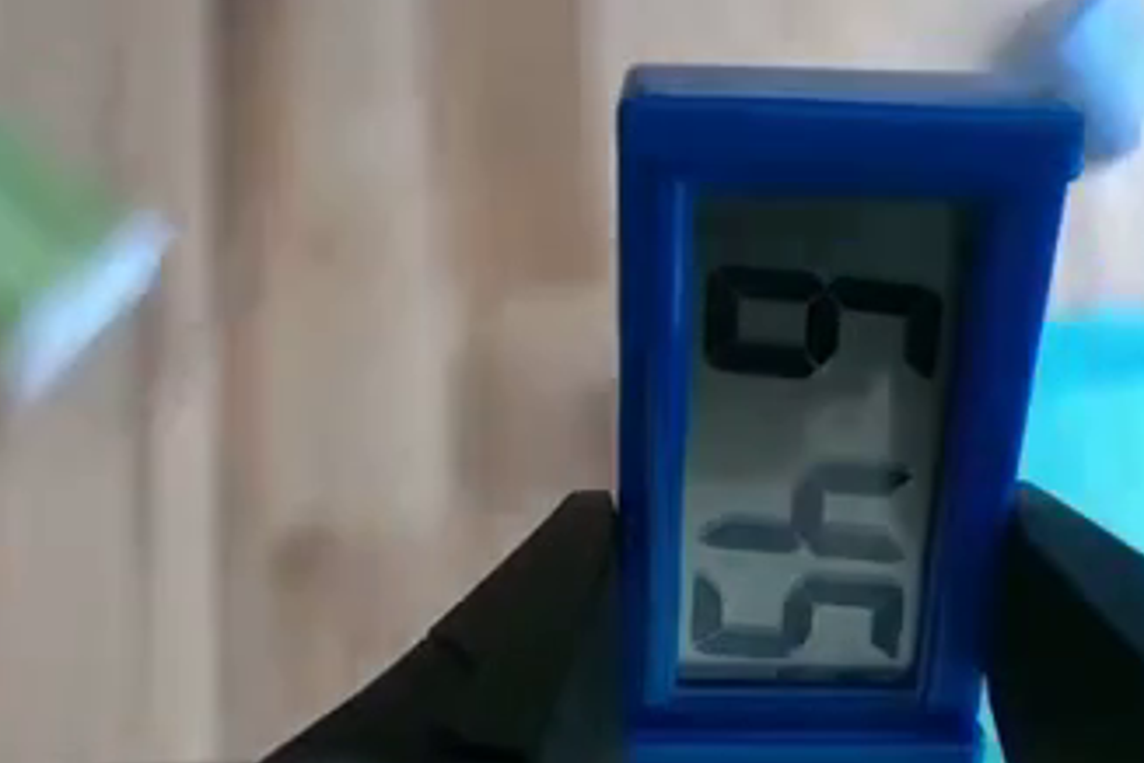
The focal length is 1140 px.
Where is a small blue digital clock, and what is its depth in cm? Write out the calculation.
Location: (844, 407)
Endpoints: (620, 419), (1026, 419)
Size in the image = 1026 − 620 = 406 px
True size ≈ 3.2 cm
Distance from the camera = focal length × true size / size in the image = 1140 × 3.2 / 406 = 9.0 cm
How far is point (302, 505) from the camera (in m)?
0.210
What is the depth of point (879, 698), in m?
0.100
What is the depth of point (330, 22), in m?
0.233
